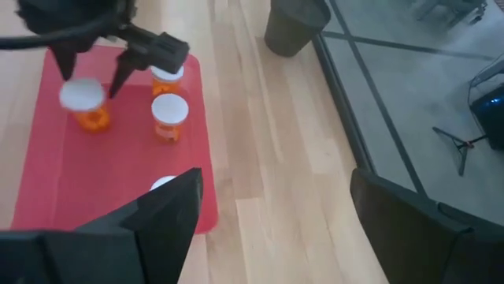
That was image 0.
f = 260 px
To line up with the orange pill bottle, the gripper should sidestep left.
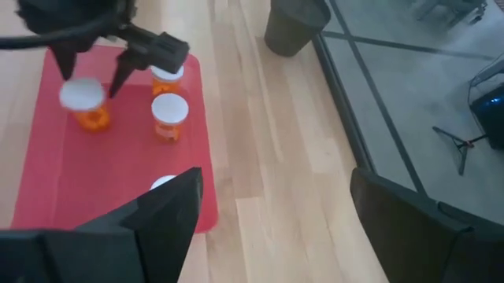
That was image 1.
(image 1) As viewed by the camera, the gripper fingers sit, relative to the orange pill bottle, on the right.
